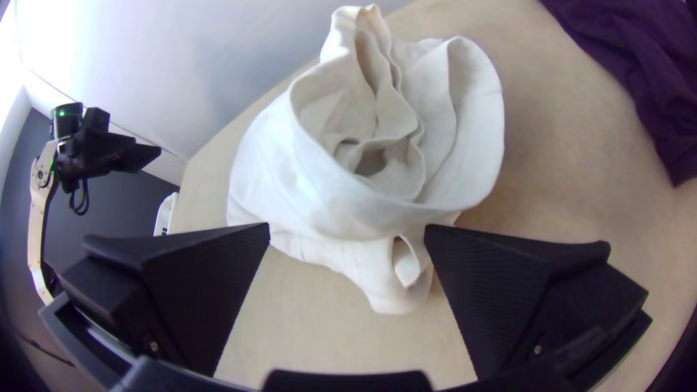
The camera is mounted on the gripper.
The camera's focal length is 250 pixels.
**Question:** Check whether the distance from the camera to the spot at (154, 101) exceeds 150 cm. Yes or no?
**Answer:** no

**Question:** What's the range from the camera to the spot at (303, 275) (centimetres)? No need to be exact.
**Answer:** It's about 24 cm away.

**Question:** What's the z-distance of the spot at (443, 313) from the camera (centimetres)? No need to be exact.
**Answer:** Roughly 14 cm from the viewpoint.

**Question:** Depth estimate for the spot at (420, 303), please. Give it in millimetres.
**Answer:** About 154 mm.

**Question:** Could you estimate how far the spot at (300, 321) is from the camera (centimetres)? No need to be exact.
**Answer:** Approximately 22 cm.

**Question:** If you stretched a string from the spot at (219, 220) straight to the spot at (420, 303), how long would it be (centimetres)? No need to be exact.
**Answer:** 39 cm

